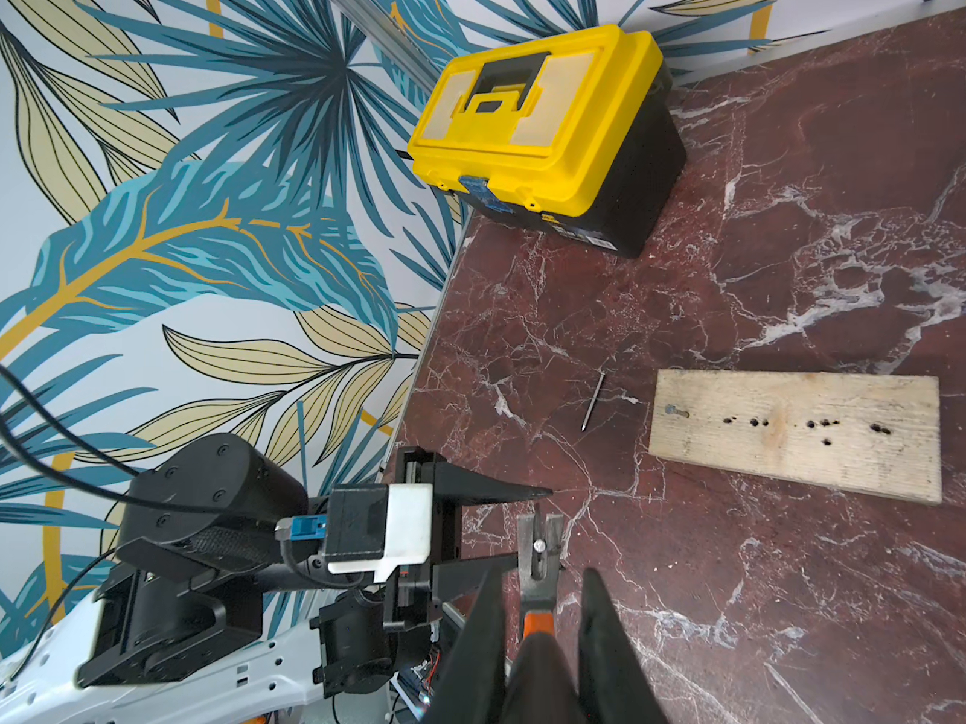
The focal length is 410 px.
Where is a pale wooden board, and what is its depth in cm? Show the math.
Pixel: (869, 461)
Edge pixels: (795, 480), (799, 373)
Span in pixels = √((799 - 795)² + (480 - 373)²) = 107 px
Real span ≈ 7.9 cm
Depth = focal length · real span / span in pixels = 410 · 7.9 / 107 = 30.3 cm
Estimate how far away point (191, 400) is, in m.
0.568
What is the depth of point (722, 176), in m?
0.466
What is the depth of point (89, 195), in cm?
47.1
